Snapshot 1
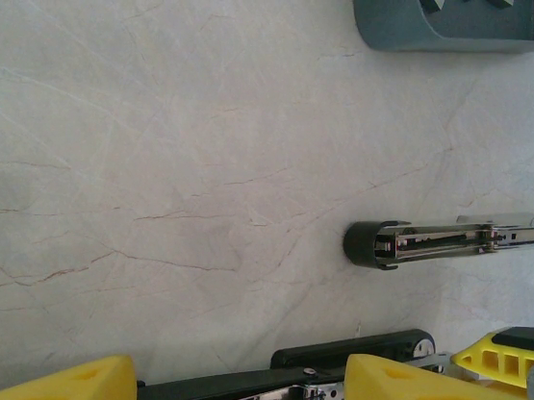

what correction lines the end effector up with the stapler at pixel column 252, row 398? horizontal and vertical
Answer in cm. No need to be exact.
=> right by 1 cm and down by 7 cm
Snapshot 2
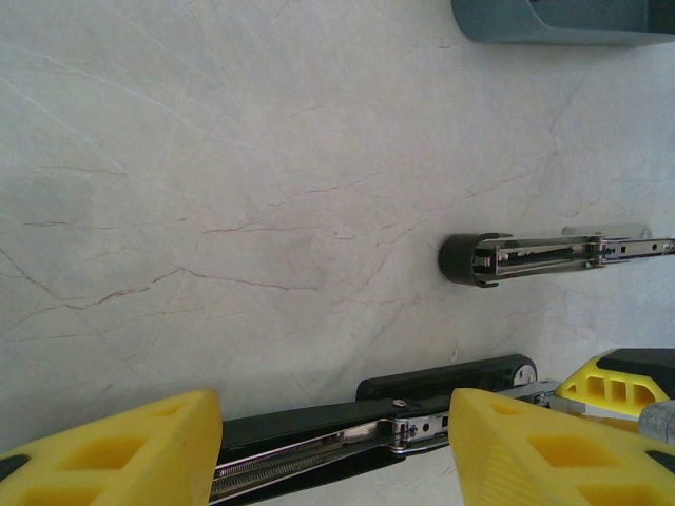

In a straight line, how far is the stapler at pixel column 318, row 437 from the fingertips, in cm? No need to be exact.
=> 7 cm
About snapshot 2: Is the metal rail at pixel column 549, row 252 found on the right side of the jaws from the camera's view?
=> yes
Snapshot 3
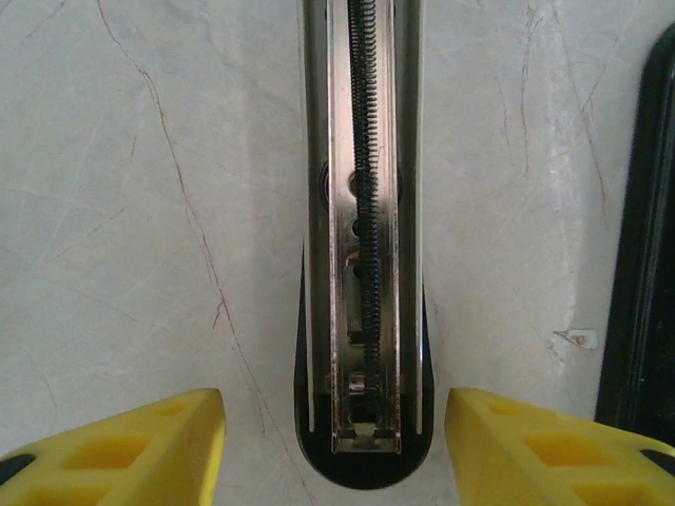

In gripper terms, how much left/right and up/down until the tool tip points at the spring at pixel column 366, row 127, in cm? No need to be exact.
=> right by 1 cm and up by 6 cm
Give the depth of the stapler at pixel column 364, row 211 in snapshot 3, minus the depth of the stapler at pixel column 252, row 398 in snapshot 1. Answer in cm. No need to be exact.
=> -9 cm
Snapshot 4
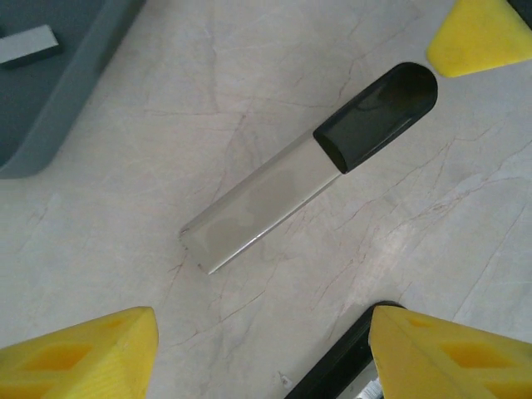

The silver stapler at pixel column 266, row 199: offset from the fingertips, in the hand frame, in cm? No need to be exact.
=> right by 0 cm, up by 0 cm and forward by 7 cm
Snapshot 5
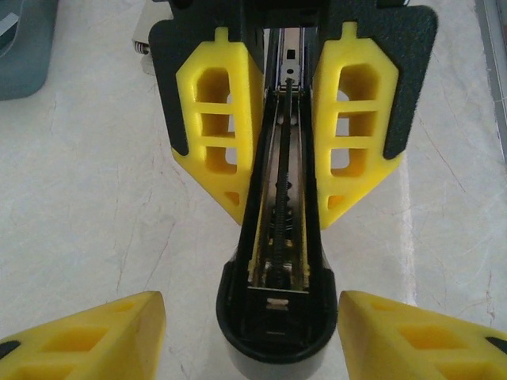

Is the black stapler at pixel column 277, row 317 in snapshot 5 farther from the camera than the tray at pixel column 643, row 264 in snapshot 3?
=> no
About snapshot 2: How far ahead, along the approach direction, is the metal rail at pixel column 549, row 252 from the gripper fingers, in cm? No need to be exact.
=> 15 cm
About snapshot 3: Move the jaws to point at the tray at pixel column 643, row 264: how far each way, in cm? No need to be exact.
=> right by 7 cm and up by 3 cm
